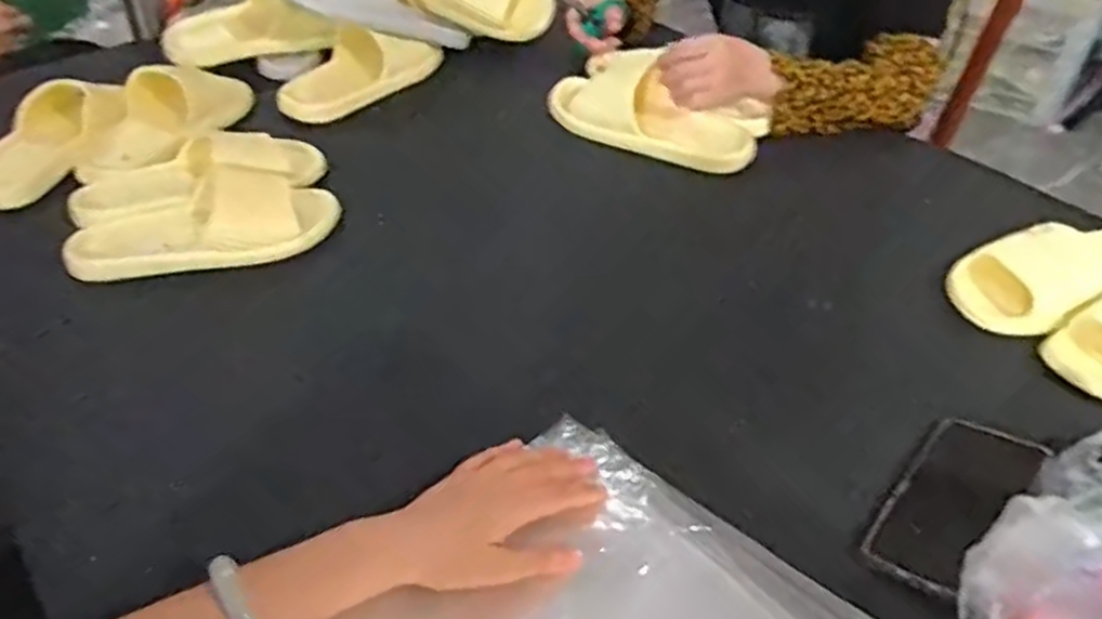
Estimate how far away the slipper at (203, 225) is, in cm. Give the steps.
Edges: (63, 244), (341, 212)
Physical size across the line of sight ≈ 26.7 cm
Size in the image = √((341 − 63)² + (244 − 212)²) = 280 px
Focal length ≈ 810 px
Distance = focal length × physical size / size in the image = 810 × 26.7 / 280 = 77.2 cm
